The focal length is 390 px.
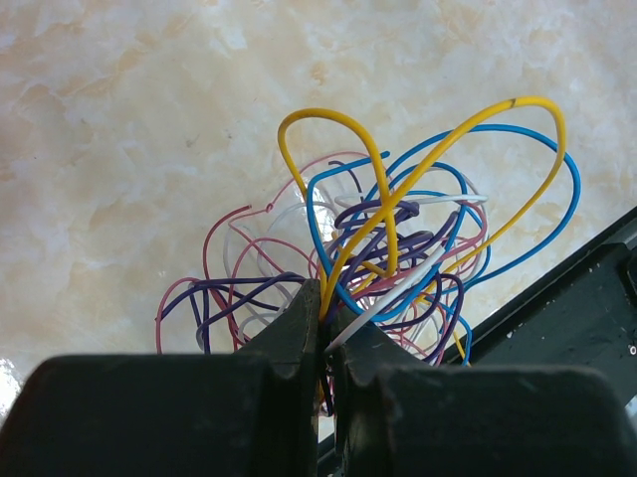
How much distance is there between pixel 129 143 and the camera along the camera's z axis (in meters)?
0.212

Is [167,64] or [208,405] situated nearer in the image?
[208,405]

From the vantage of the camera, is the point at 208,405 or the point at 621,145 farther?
the point at 621,145

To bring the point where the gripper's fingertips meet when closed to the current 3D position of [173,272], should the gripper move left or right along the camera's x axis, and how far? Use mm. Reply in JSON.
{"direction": "left", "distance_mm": 84}

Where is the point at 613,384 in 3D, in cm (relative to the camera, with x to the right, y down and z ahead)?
(23.9, 12.0, 31.7)

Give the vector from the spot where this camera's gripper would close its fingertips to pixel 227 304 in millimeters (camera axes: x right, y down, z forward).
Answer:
(-56, 19, 75)

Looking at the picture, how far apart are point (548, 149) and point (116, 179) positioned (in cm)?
31.9

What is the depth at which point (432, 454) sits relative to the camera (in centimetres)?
2.9

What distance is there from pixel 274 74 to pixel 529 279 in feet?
0.796

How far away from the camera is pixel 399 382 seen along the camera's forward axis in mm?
33

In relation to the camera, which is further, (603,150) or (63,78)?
(603,150)

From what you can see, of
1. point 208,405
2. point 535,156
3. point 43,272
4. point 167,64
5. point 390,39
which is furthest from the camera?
point 535,156

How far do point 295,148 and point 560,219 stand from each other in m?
0.229

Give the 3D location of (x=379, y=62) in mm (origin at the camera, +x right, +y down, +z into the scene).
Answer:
(39, -123, 268)

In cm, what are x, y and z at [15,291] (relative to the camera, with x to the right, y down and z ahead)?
(-15.3, 2.6, 19.1)

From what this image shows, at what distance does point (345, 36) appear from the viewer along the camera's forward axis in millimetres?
260

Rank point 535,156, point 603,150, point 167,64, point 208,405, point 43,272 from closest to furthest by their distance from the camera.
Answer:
point 208,405
point 43,272
point 167,64
point 535,156
point 603,150

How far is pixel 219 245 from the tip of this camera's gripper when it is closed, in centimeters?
9.9

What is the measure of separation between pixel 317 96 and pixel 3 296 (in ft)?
0.670

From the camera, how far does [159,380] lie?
0.109 feet

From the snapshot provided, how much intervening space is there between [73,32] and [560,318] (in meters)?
0.382

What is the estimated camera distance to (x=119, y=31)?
213mm

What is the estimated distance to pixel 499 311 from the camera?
29.1 cm

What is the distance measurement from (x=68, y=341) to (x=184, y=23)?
188 mm

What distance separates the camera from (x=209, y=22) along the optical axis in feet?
0.755

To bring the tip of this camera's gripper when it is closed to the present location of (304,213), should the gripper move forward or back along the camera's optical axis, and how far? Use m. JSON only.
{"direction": "forward", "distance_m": 0.094}

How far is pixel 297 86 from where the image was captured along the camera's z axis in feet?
0.809
